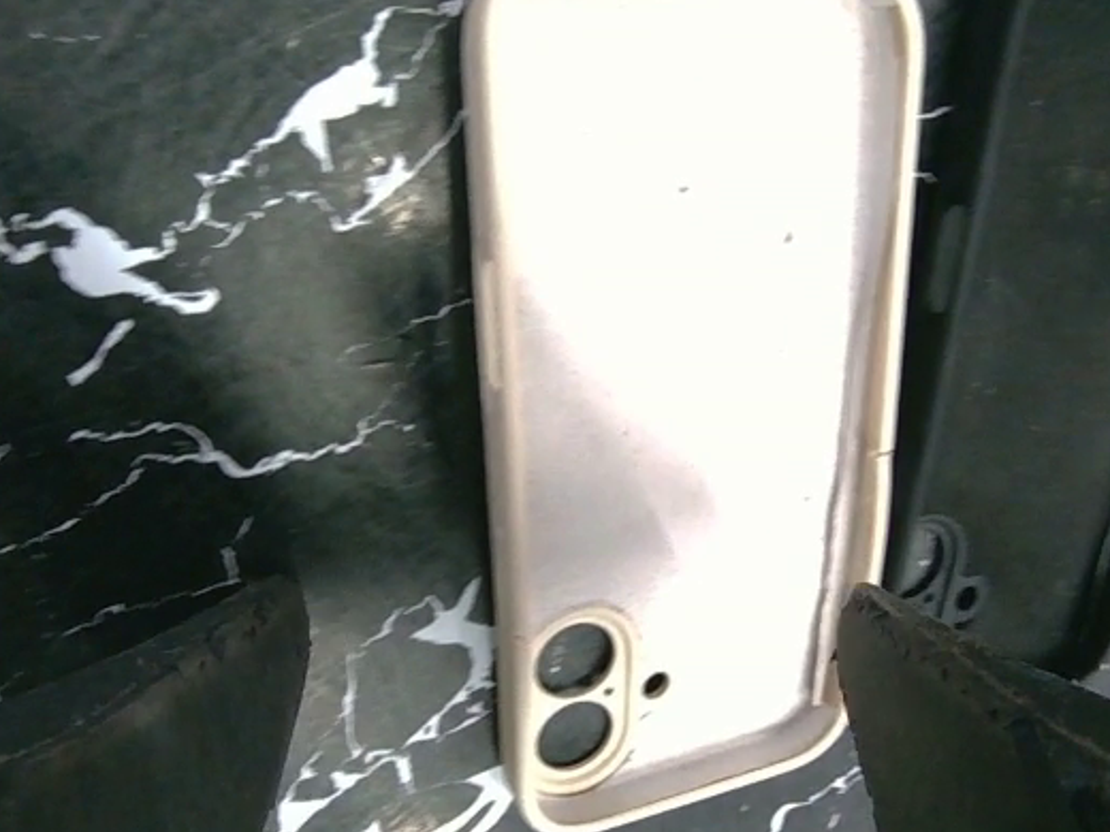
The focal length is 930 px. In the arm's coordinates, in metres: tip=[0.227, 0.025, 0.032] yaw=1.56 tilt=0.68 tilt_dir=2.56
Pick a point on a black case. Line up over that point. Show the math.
Black case: pixel (1100, 129)
Where the gripper would land: (535, 571)
Error right in the image ≈ 0.115 m
Error up in the image ≈ 0.076 m
Image right, in the arm's axes = (cos(yaw), sin(yaw)) = (cos(1.56), sin(1.56)) = (0.011, 1.000)
Image up, in the arm's axes = (-sin(yaw), cos(yaw)) = (-1.000, 0.011)
Move = error right × image right + error up × image up = 0.115 × (0.011, 1.000) + 0.076 × (-1.000, 0.011) = (-0.075, 0.116) m
New position = tip + move = (0.227, 0.025) + (-0.075, 0.116) = (0.152, 0.141) m
Distance to move = √((-0.075)² + 0.116²) = 0.138 m
Lined up to begin with (within 0.02 m)? 0.138 ≥ 0.02, so no
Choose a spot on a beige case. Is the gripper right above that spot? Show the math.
Beige case: pixel (696, 101)
Where the gripper would land: (535, 571)
Error right in the image ≈ 0.027 m
Error up in the image ≈ 0.077 m
Image right, in the arm's axes = (cos(yaw), sin(yaw)) = (cos(1.56), sin(1.56)) = (0.011, 1.000)
Image up, in the arm's axes = (-sin(yaw), cos(yaw)) = (-1.000, 0.011)
Move = error right × image right + error up × image up = 0.027 × (0.011, 1.000) + 0.077 × (-1.000, 0.011) = (-0.077, 0.028) m
New position = tip + move = (0.227, 0.025) + (-0.077, 0.028) = (0.150, 0.053) m
Distance to move = √((-0.077)² + 0.028²) = 0.082 m
Lined up (within 0.02 m)? 0.082 ≥ 0.02, so no
